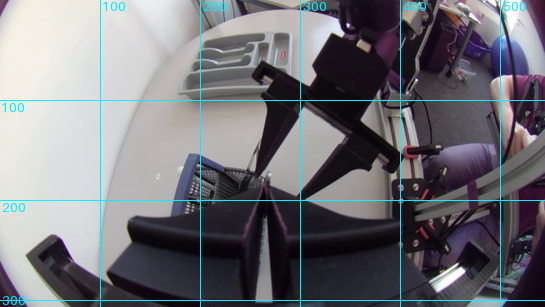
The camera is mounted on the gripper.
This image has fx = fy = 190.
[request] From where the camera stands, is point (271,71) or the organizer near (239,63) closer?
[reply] point (271,71)
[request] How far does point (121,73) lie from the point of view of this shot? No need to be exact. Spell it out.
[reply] six hundred two millimetres
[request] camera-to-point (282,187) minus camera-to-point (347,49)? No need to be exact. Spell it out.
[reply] three hundred twenty-four millimetres
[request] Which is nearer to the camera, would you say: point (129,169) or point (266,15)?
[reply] point (129,169)
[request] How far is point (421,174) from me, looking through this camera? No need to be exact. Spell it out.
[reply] three hundred thirty-three millimetres
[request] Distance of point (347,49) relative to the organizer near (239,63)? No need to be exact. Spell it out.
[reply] five hundred seventy-one millimetres
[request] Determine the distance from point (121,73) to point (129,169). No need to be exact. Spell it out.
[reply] three hundred ninety-five millimetres
